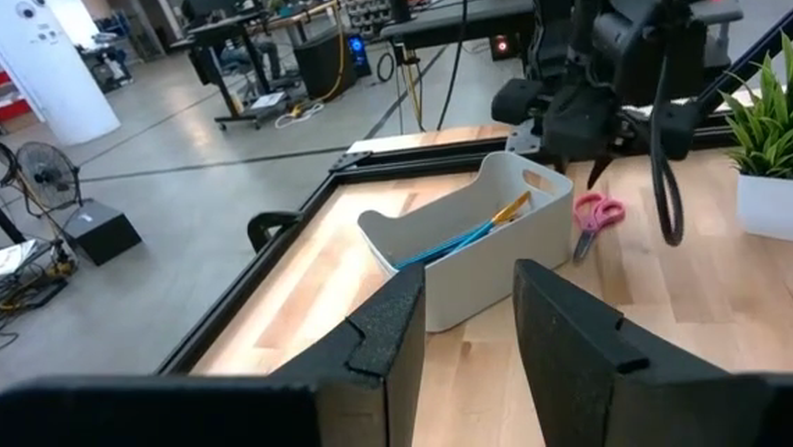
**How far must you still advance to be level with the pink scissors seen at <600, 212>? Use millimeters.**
Roughly 384 mm.

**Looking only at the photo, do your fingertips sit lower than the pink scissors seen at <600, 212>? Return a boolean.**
True.

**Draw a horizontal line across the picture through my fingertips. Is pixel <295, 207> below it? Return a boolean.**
False.

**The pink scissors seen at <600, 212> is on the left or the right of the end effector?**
Right.

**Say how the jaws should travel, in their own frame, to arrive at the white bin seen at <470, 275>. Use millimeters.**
25 mm to the right; 139 mm down; 251 mm forward.

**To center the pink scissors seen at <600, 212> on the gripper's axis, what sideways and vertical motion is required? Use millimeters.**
183 mm to the right; 132 mm down.

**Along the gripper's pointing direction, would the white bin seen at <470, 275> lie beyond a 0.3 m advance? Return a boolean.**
False

